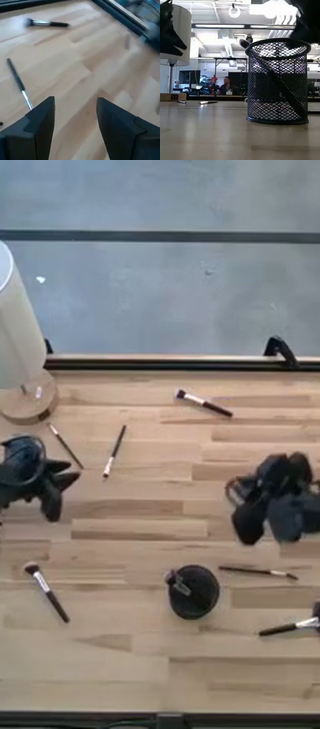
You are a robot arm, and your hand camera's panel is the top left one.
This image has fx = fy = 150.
### Tell me the along-axis distance from the gripper's tips to the brush near [19, 83].
a) 16.0 centimeters
b) 25.4 centimeters
a

### L/R offset to the brush near [19, 83] from the tips?
a) 9.5 centimeters left
b) 9.5 centimeters right
a

